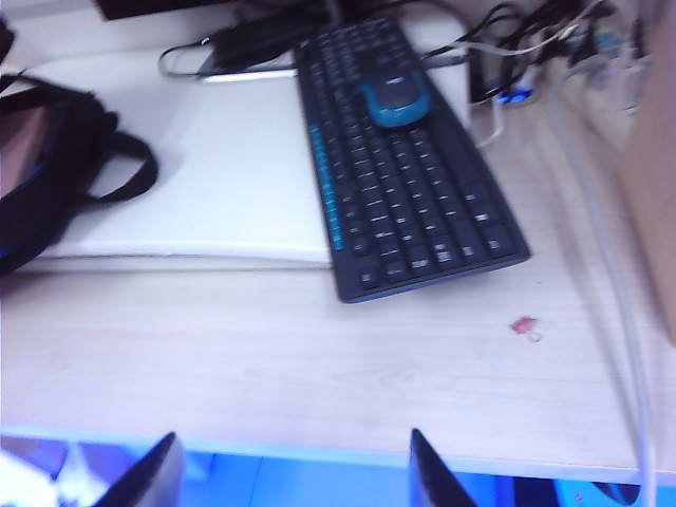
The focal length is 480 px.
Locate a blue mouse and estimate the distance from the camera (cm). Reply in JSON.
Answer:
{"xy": [391, 97], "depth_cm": 44.6}

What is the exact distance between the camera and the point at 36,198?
0.451 meters

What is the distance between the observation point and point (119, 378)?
16.68 inches

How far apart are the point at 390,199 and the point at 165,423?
0.257 metres

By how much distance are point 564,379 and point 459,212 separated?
144 millimetres

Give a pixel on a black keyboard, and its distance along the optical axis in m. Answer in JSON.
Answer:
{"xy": [407, 174], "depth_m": 0.416}

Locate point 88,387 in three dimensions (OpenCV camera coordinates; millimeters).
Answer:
(-225, 119, 424)

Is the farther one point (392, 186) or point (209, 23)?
point (209, 23)

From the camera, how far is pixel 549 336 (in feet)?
1.231

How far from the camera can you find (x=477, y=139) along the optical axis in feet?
1.833

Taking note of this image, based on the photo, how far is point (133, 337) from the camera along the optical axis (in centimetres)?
45.3

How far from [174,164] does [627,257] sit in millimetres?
463

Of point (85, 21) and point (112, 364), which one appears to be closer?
point (112, 364)

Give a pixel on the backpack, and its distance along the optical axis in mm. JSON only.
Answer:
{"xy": [63, 180], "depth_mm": 480}

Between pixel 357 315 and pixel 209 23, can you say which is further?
pixel 209 23

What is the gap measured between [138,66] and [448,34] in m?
0.477

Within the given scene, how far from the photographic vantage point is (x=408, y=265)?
0.353 metres

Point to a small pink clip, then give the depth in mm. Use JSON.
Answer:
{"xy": [525, 329], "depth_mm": 383}

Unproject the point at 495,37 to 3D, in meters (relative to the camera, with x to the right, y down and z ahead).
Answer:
(0.204, -0.288, 0.648)

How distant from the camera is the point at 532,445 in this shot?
1.061 ft

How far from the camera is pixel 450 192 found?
0.392 metres
